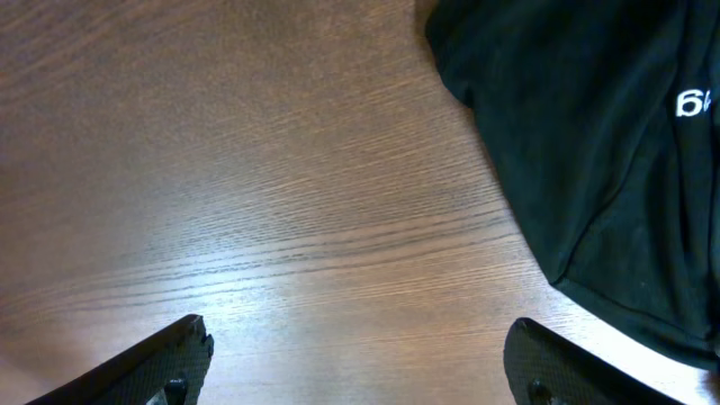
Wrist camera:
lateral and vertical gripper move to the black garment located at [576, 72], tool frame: right by 9.3 centimetres, up by 5.7 centimetres
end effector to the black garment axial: 9.1 centimetres
